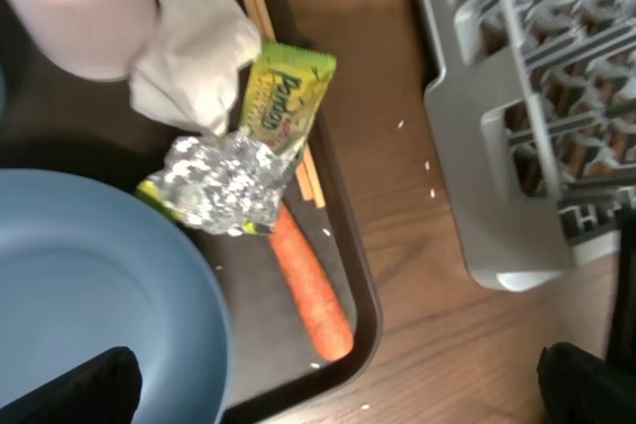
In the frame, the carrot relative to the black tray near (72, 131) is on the right.
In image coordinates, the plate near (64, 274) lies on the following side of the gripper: left.
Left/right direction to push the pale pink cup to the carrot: right.
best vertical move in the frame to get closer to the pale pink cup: up
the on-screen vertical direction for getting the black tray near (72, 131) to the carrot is down
